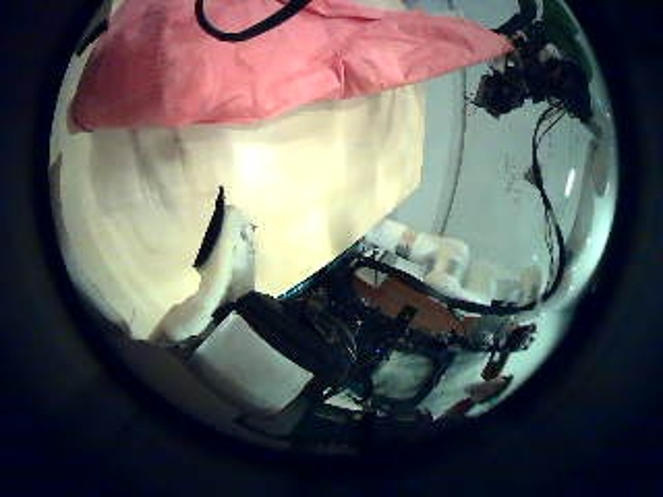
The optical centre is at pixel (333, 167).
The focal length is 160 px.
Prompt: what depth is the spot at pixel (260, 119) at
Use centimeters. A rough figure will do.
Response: 14 centimeters

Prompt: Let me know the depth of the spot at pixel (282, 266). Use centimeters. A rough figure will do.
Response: 23 centimeters

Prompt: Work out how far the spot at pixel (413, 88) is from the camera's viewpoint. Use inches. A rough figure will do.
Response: 18 inches

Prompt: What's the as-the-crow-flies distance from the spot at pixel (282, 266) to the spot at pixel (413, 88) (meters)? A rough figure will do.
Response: 0.61 meters

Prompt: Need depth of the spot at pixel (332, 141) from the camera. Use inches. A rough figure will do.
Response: 10 inches

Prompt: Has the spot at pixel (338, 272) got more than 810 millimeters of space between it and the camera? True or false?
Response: false

